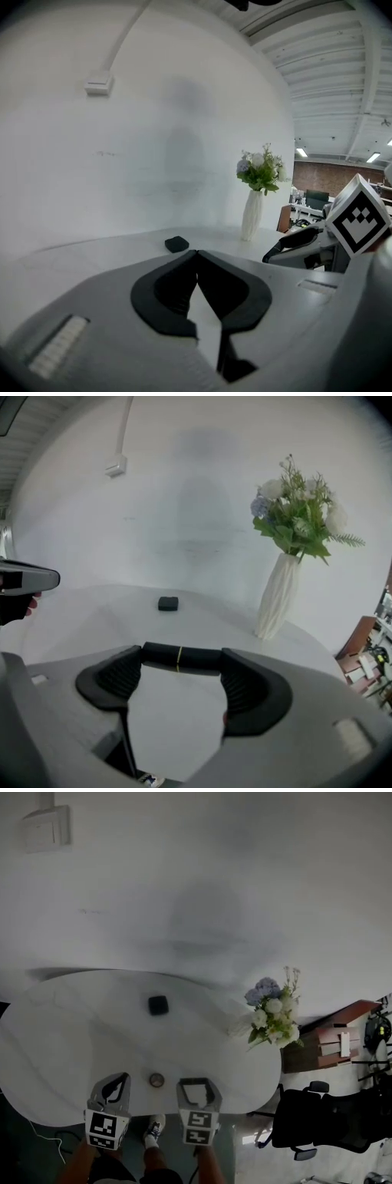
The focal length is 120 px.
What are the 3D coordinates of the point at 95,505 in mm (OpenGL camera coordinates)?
(-492, 438, -379)

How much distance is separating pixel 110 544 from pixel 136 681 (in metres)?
0.612

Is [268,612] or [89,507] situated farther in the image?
[89,507]

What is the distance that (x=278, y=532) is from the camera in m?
0.199

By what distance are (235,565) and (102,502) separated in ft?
2.251

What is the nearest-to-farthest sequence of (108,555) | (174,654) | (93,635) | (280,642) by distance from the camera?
(174,654), (93,635), (280,642), (108,555)

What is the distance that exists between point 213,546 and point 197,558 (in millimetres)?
79

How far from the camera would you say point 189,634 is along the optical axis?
0.288 m

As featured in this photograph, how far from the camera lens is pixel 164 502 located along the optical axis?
37.5 centimetres

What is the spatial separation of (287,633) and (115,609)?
0.554 metres

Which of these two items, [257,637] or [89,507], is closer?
[257,637]

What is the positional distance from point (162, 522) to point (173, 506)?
0.241 ft

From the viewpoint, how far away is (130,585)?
0.535 metres

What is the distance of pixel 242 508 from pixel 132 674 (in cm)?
51.4

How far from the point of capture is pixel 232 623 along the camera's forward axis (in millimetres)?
339

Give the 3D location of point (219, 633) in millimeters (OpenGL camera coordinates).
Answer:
(62, -107, -302)

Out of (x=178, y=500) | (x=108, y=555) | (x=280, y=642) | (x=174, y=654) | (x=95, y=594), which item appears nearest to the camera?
(x=174, y=654)

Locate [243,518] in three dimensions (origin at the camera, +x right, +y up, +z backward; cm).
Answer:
(17.7, 26.2, -37.9)

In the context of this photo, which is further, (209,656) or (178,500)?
(178,500)

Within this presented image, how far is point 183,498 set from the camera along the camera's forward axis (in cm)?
36.7

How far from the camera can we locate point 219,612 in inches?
15.25

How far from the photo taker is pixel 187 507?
1.246 ft

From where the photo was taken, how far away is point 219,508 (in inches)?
14.70
